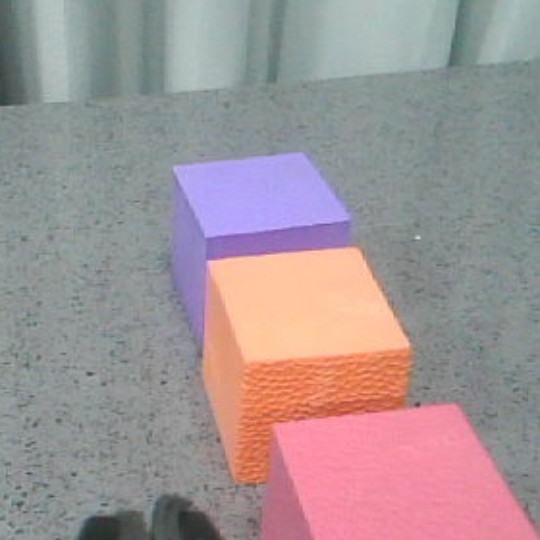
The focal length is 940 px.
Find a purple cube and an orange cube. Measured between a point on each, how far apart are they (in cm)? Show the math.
Purple cube: at (265, 205), depth ≈ 39.0 cm
Orange cube: at (307, 342), depth ≈ 31.8 cm
Gap in the image plane ≈ 5.8 cm
Depth gap = 39.0 - 31.8 = 7.2 cm
Total distance = sqrt(gap in the image plane^2 + depth gap^2) = sqrt(5.8^2 + 7.2^2) = 9.2 cm
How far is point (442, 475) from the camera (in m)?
0.270
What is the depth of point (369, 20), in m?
0.624
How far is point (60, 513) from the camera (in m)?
0.339
